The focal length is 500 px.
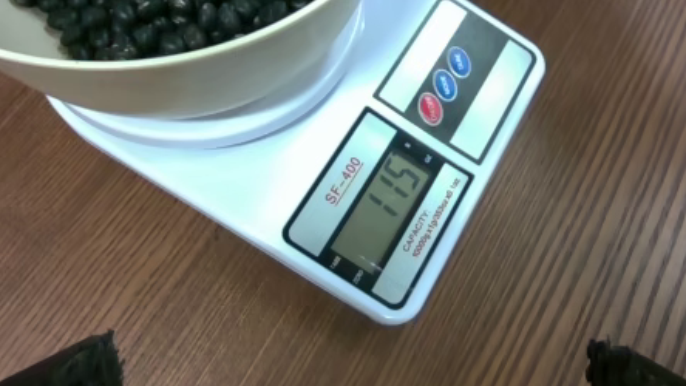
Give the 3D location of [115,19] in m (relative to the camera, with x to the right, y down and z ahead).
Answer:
(-0.084, -0.065, 0.189)

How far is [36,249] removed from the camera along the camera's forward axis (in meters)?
0.215

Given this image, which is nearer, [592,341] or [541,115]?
[592,341]

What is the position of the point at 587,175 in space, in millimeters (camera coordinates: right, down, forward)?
(119, -9, 237)

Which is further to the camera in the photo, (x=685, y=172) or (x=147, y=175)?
(x=685, y=172)

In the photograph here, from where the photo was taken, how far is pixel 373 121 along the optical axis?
0.708ft

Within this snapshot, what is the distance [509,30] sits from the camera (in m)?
0.240

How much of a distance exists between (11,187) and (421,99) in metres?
0.183

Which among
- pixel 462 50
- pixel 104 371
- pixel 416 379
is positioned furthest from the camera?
pixel 462 50

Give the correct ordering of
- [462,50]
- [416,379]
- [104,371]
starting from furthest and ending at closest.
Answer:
1. [462,50]
2. [416,379]
3. [104,371]

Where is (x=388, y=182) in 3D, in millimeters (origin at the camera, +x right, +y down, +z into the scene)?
(19, -4, 210)

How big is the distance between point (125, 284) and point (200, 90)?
0.106 m

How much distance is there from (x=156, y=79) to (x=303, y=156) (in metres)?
0.084

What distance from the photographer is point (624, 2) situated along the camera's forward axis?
0.890ft

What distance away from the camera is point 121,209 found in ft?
0.729

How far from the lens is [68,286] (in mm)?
211

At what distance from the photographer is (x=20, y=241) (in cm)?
21.6

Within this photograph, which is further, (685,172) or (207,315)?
(685,172)

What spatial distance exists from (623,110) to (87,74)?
241 millimetres

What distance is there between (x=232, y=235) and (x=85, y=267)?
0.061 metres

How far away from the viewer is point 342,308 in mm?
213

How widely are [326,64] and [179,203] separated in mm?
88

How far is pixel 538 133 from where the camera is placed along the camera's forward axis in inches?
9.56
